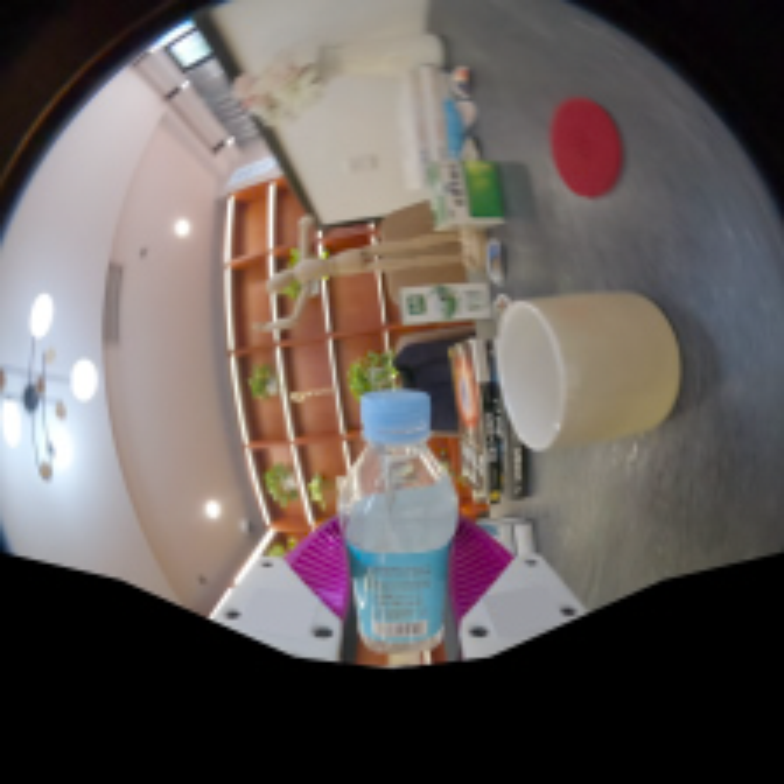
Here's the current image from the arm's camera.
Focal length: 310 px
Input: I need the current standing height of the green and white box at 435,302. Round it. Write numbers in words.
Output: Five inches
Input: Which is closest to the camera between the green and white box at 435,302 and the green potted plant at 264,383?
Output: The green and white box
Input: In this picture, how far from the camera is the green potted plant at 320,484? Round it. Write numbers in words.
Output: Ninety-seven inches
